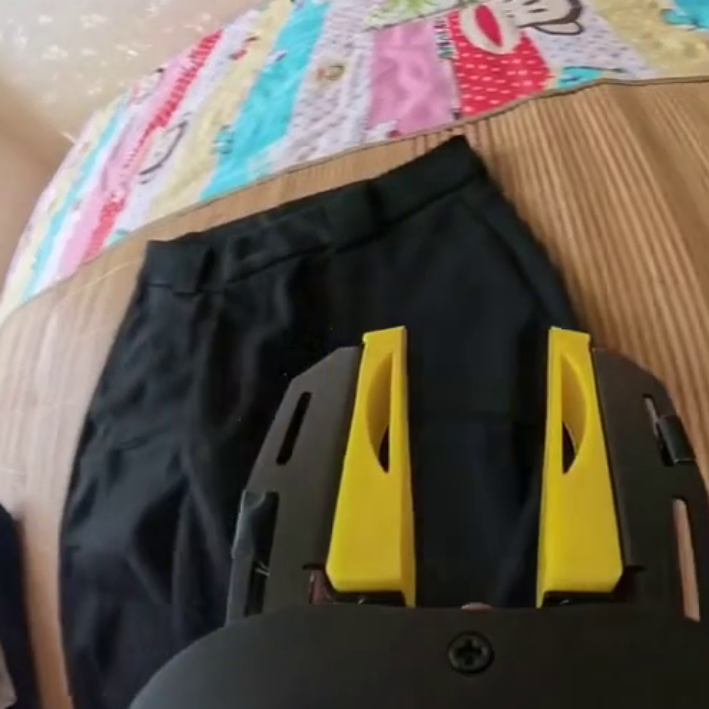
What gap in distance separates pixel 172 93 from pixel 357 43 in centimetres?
61.0

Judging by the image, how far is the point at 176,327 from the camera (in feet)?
1.42

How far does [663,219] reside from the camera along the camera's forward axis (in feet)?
0.76

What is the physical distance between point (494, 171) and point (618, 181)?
114 mm

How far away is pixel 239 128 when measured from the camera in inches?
24.01

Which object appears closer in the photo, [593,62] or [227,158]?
[593,62]

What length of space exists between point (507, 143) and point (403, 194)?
0.384 ft

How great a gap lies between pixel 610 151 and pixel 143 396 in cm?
52.2

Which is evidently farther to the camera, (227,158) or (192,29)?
(192,29)

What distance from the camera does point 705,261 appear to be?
20.7cm

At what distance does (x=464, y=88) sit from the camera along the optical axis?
40.8cm

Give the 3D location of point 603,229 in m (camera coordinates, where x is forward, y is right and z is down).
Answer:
(0.258, 0.187, -0.099)

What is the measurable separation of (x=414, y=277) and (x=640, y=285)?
0.17m

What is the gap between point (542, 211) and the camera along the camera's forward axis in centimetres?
29.2

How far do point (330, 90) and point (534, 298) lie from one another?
1.622 ft

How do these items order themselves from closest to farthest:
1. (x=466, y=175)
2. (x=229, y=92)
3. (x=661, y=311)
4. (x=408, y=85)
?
(x=661, y=311), (x=466, y=175), (x=408, y=85), (x=229, y=92)

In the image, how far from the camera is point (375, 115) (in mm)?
460

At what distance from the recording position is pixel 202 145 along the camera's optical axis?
647 millimetres

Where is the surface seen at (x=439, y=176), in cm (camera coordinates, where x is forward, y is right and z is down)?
(33.8, 7.0, -16.1)

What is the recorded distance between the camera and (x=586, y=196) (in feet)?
0.90

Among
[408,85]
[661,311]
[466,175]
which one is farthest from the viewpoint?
[408,85]

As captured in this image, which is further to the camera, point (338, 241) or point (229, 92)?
point (229, 92)

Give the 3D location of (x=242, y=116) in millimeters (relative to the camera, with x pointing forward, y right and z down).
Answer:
(628, -214, -398)
